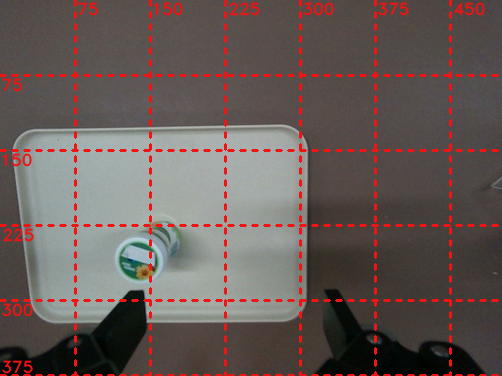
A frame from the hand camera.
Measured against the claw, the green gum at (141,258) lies left.
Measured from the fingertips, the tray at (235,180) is 10 inches away.
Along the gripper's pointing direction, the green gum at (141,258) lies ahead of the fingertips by 7 inches.
